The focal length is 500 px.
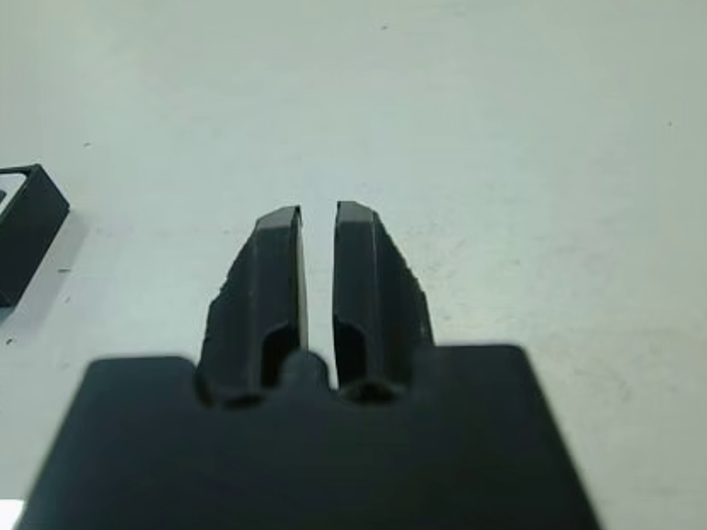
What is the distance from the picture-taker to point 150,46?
0.282 metres

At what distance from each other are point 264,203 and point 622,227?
0.375 ft

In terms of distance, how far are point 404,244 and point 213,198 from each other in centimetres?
7.5

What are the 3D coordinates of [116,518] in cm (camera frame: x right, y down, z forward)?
(-2.3, 2.5, 4.9)

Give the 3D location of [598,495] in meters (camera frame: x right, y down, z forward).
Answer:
(0.050, 0.047, 0.109)

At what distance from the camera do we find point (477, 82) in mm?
212

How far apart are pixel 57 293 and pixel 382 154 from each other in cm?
12.5

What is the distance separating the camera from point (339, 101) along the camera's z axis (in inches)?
8.57

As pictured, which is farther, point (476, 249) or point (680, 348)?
point (476, 249)

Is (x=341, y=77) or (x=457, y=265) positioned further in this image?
(x=341, y=77)

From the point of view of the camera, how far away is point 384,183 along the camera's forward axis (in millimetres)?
179

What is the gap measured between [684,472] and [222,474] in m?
0.102

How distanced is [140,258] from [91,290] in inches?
0.74

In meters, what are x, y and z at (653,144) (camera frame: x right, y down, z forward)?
(0.100, -0.041, 0.174)

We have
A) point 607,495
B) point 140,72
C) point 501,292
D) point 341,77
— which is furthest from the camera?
point 140,72

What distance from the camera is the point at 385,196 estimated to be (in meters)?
0.175

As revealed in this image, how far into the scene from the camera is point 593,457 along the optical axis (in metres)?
0.114

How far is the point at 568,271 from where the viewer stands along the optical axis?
0.145m

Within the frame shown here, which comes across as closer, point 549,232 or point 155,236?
point 549,232

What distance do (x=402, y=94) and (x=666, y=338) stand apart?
13.5 cm

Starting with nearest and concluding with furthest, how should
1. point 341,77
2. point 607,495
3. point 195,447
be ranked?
point 195,447 < point 607,495 < point 341,77

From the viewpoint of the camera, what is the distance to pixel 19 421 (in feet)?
0.441

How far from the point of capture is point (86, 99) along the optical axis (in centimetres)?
25.1
